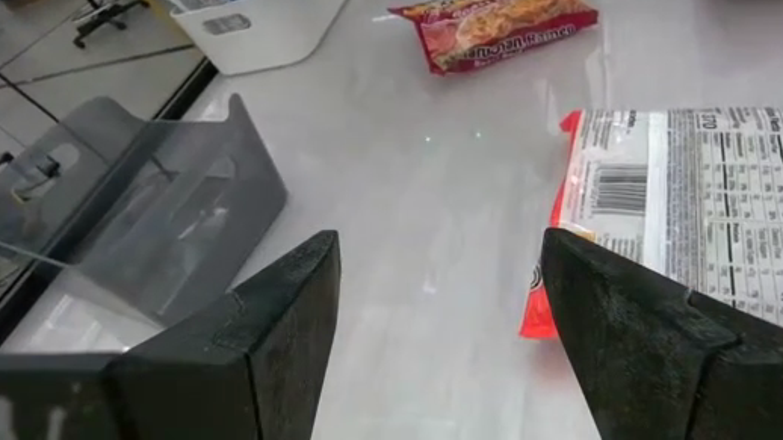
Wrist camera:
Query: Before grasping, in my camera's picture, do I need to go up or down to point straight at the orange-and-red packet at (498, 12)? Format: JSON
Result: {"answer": "up"}
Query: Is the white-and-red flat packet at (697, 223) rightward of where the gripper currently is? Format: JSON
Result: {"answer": true}
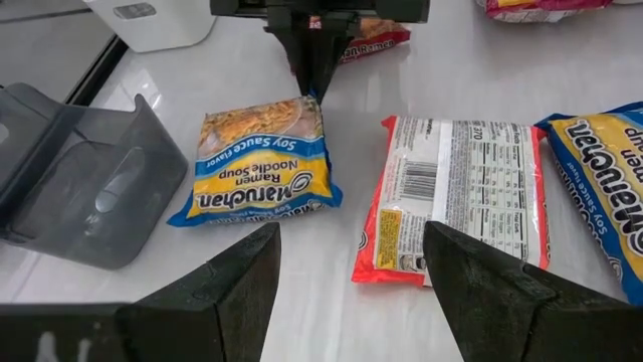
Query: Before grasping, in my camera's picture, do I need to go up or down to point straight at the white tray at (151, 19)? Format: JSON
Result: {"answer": "up"}
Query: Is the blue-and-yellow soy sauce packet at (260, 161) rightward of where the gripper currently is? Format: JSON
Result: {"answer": false}
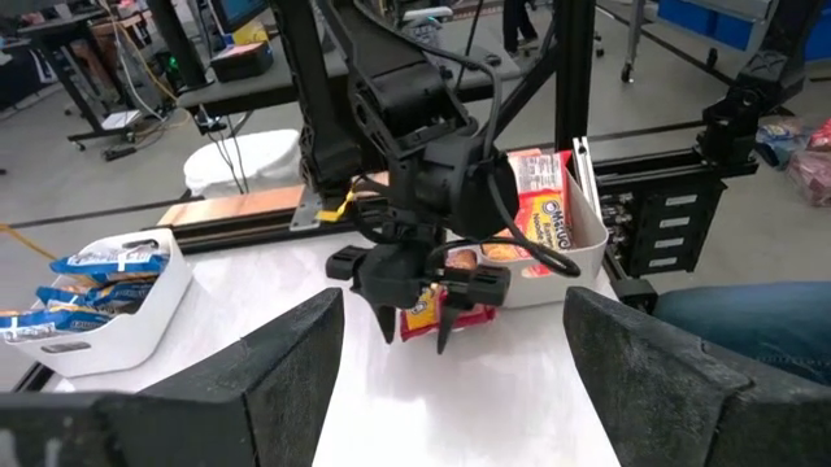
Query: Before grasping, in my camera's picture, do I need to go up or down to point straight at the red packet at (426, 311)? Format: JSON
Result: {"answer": "down"}
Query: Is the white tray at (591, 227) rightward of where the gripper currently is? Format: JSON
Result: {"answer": true}
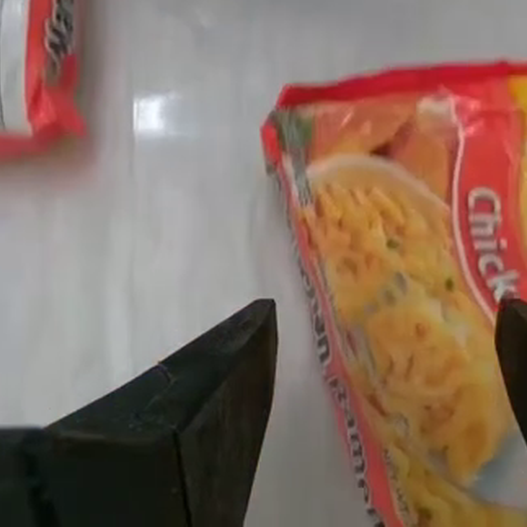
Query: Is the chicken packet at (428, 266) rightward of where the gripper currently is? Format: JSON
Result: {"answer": true}
